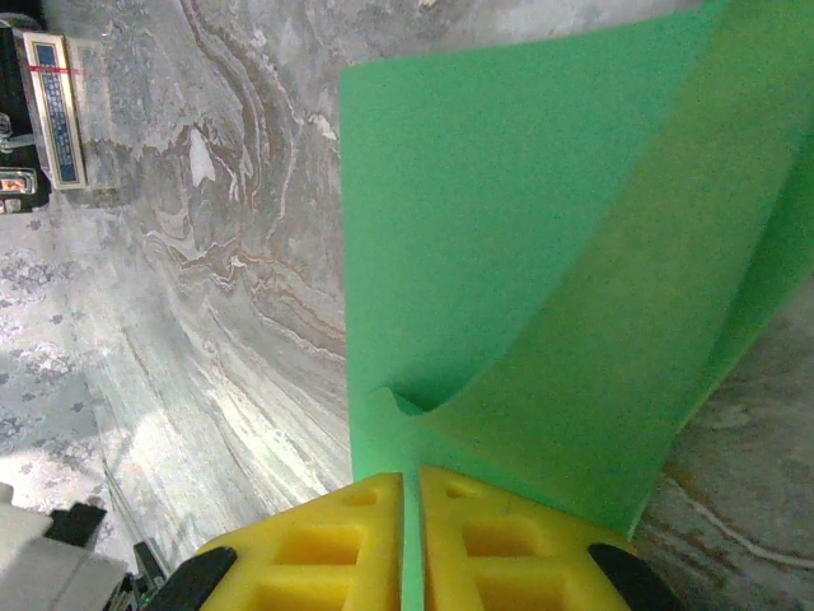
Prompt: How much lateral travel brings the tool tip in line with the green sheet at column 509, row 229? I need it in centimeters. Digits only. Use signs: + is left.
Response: -1.3

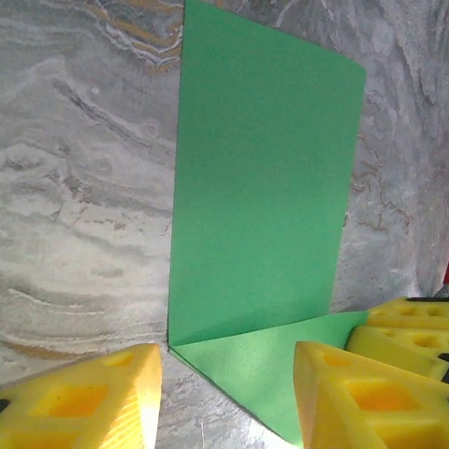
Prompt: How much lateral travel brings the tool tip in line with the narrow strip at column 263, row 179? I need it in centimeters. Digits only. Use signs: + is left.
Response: -1.3

